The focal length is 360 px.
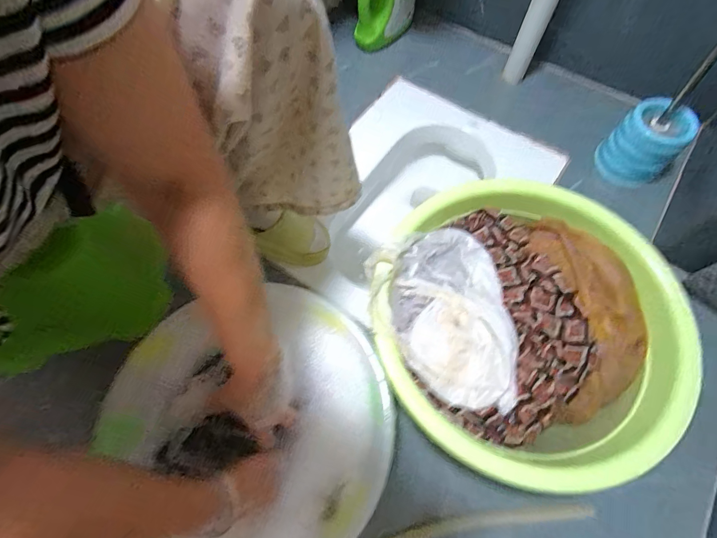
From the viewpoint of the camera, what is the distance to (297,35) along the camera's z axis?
286mm

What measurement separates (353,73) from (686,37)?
27.77 inches

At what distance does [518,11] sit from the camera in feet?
2.697

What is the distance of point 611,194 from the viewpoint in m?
0.734

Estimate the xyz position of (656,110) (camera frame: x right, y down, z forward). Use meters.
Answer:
(0.553, -0.293, 0.660)

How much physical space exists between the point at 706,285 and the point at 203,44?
2.566 ft

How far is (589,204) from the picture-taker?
0.503m

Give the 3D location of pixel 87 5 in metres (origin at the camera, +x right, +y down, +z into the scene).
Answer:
(-0.131, -0.128, 0.172)

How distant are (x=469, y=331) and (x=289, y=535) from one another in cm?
32.3

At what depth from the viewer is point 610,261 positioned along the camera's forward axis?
49.2 cm

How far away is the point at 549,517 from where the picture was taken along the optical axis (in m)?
0.485

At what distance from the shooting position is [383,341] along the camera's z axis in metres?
0.435

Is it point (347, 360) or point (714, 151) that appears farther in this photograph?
point (714, 151)

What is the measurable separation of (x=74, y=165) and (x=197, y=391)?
310 mm

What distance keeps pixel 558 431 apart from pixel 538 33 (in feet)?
2.830

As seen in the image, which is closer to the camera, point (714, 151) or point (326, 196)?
point (326, 196)

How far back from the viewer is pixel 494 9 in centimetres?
86.0

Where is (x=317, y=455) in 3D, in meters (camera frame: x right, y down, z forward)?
(-0.053, 0.242, 0.461)

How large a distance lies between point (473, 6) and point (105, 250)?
98.2 cm

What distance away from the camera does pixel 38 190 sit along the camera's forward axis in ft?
0.776

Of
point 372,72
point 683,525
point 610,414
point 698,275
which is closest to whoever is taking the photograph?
point 610,414

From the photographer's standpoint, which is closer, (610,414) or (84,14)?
(84,14)

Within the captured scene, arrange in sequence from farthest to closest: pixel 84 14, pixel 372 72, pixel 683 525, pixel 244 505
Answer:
pixel 372 72
pixel 683 525
pixel 244 505
pixel 84 14
